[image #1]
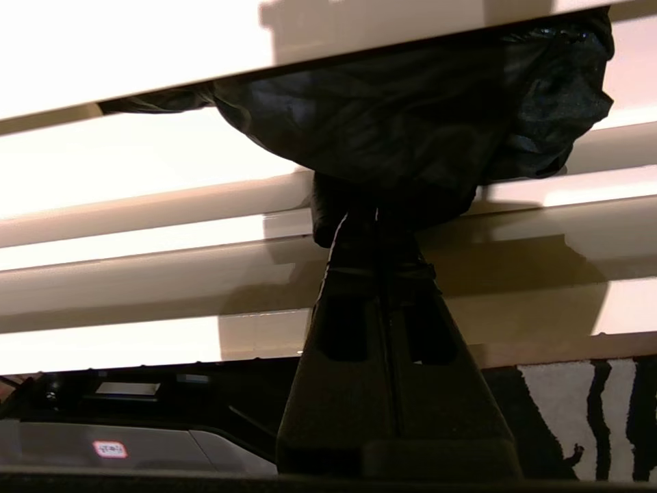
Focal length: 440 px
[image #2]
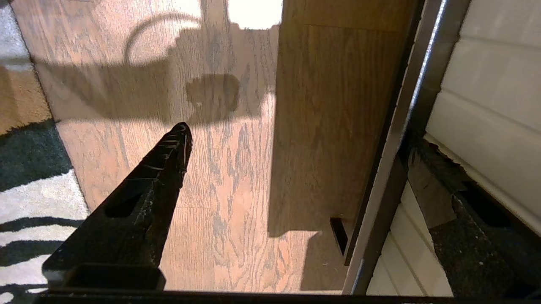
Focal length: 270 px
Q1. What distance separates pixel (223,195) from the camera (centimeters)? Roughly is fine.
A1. About 48 centimeters

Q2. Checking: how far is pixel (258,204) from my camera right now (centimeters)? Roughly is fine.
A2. About 50 centimeters

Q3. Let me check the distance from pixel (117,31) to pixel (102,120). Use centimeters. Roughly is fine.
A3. About 13 centimeters

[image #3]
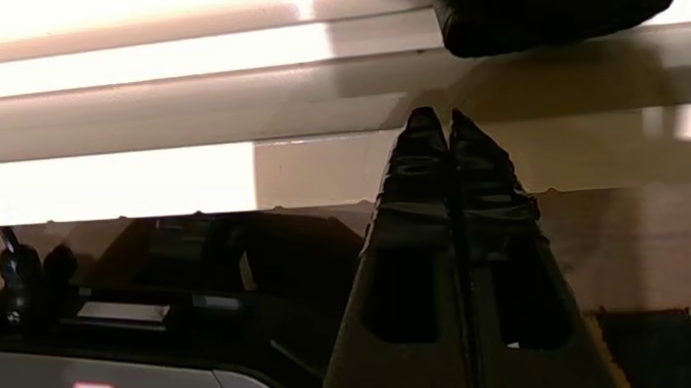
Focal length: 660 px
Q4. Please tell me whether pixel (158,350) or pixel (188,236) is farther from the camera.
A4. Pixel (188,236)

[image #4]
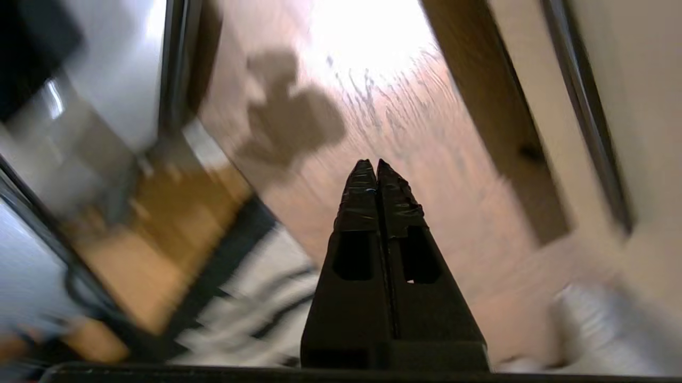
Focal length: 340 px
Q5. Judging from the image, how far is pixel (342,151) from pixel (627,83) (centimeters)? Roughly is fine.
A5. About 40 centimeters

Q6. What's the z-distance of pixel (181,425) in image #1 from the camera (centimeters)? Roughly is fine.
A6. About 41 centimeters

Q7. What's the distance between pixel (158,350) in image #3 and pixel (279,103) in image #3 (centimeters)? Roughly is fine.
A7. About 32 centimeters

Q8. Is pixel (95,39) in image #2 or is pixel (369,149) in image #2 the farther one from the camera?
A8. Pixel (369,149) in image #2

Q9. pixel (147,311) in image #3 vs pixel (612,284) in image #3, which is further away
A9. Pixel (612,284) in image #3

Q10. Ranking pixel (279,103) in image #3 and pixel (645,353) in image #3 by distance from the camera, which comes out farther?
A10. Pixel (645,353) in image #3

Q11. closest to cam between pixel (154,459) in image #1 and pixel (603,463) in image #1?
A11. Pixel (154,459) in image #1

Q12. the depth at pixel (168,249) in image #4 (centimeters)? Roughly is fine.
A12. About 63 centimeters

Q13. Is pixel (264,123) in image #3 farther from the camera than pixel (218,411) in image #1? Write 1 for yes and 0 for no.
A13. 0

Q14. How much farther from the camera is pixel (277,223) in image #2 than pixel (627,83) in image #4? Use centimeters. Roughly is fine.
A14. 27 centimeters

